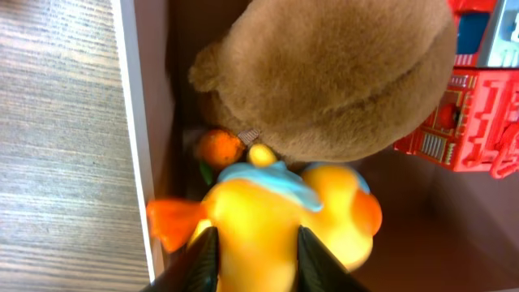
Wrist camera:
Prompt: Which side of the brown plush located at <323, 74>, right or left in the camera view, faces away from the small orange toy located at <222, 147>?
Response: right

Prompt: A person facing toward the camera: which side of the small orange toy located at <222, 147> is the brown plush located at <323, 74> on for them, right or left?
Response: left

